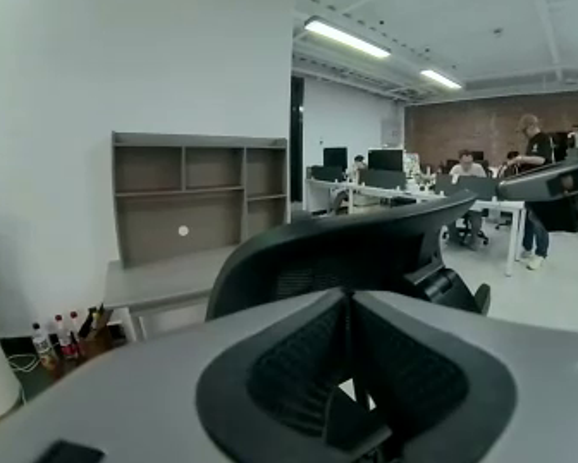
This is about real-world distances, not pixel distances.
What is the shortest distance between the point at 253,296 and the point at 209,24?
160.2cm

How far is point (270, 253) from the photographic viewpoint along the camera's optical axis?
0.18 m

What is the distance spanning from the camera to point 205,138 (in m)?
1.31

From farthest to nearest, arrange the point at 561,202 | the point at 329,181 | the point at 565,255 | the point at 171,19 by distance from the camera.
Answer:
the point at 329,181, the point at 565,255, the point at 171,19, the point at 561,202

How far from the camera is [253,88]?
143.2 centimetres

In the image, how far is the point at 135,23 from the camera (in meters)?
1.00

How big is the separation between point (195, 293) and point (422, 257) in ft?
3.31

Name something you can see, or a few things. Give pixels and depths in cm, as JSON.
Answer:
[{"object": "desk", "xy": [172, 281], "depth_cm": 113.9}]

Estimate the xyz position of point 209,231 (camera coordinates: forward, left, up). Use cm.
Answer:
(148.8, 44.8, -0.8)

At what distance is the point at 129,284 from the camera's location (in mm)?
1080

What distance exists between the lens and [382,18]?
7.730 ft

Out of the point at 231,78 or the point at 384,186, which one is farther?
the point at 384,186

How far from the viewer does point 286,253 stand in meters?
0.18

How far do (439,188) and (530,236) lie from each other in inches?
54.04

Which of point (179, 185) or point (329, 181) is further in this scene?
point (329, 181)

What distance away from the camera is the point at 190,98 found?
1.27m

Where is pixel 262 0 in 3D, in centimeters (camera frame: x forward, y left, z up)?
(126.3, 23.8, 144.2)

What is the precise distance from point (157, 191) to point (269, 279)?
126.3cm
